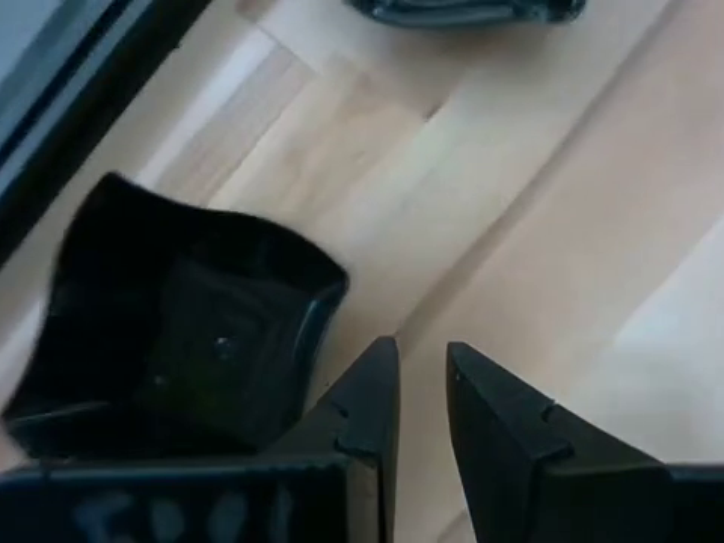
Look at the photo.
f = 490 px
Please tell me the depth of pixel <623, 279> as seen from the camera. Use cm. Roughly is fine. Number only.
Answer:
14
Please tell me the depth of the angular black plate at <183, 340> as seen from the camera. Use cm. Roughly is fine. Number only.
Answer:
16
Please tell me the depth of pixel <122, 55> as seen from the camera. Use cm. Roughly is fine. Number only.
Answer:
18
Please tell me the depth of pixel <47, 104> as seen from the camera. Use cm. Roughly is fine. Number only.
Answer:
18
Please tell me the depth of pixel <204, 106> as seen from the camera. Use cm. Roughly is fine. Number only.
Answer:
18
Please tell me the depth of pixel <601, 95> as seen from the camera. Use cm. Roughly is fine. Number only.
Answer:
15
Using depth, how far is the angular black plate at <183, 340> from pixel <493, 415>? Use cm. Roughly is fine. Number only.
Answer:
12
